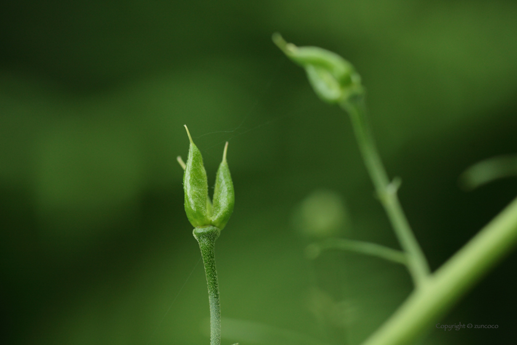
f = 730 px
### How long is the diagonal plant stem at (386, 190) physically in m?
0.026 m

